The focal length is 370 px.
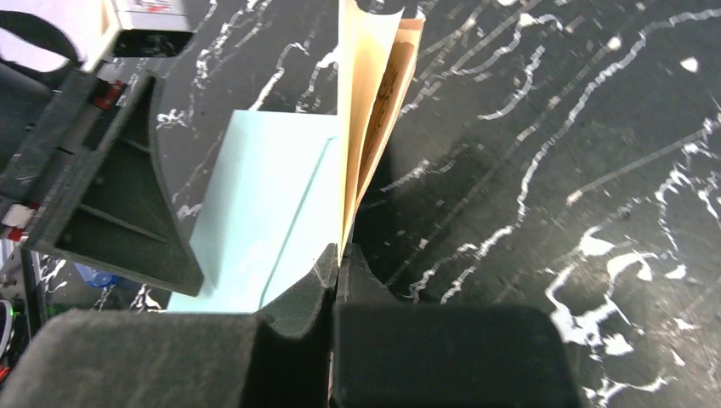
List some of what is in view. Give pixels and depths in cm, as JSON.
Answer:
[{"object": "letter", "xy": [371, 110], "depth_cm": 11.0}, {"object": "envelope", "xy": [255, 204], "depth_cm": 23.0}]

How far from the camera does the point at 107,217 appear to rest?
0.17 metres

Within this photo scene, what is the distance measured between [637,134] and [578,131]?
0.76 inches

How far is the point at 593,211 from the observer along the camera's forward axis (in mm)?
136

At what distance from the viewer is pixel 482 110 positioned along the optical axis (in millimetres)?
169

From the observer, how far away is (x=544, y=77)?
158 millimetres

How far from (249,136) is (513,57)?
0.553 feet

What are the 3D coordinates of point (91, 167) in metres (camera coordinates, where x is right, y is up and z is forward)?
(-0.123, 0.019, 0.166)

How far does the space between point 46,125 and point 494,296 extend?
20.9 cm

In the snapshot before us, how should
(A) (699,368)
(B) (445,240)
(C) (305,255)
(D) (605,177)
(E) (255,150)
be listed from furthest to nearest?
(E) (255,150) → (C) (305,255) → (B) (445,240) → (D) (605,177) → (A) (699,368)

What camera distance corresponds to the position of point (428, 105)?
184 mm

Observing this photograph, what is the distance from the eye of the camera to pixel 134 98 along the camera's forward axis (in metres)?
0.18

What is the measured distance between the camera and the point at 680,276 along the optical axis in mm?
119

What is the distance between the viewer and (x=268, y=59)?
0.859ft

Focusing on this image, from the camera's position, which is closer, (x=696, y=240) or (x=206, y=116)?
(x=696, y=240)

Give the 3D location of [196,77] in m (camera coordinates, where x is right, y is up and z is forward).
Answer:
(-0.138, 0.109, 0.307)

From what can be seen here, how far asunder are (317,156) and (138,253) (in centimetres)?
10.8

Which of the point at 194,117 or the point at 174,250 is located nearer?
the point at 174,250
